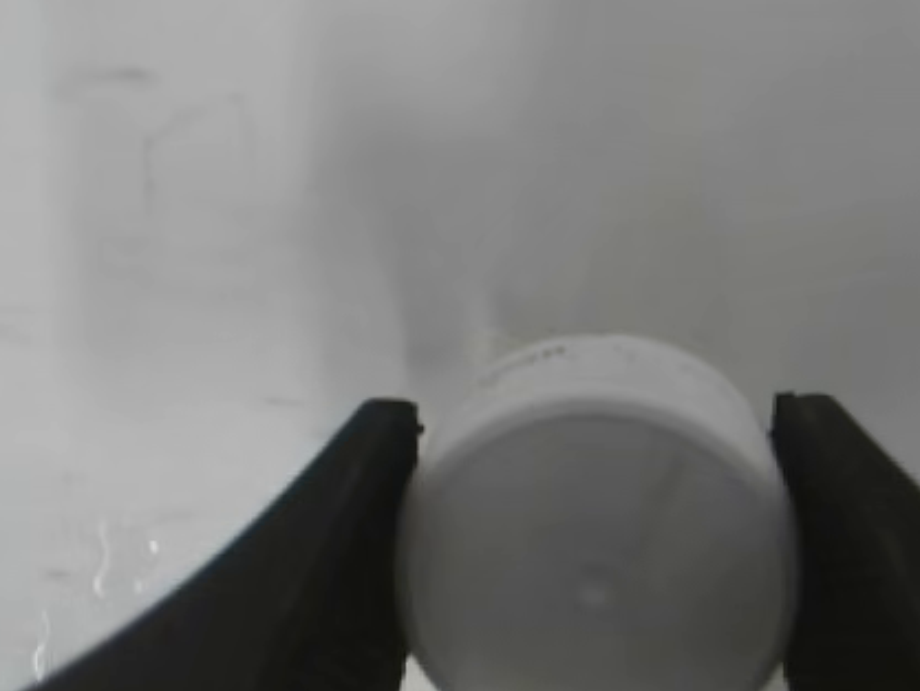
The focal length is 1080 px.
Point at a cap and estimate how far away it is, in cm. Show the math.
Pixel: (598, 577)
Endpoints: (398, 550), (795, 550)
Size in pixels = 795 - 398 = 397 px
Actual size ≈ 3.7 cm
Distance = focal length · actual size / size in pixels = 1080 · 3.7 / 397 = 10.1 cm
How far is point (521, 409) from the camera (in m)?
0.10
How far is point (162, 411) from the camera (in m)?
0.12
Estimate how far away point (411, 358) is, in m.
0.12
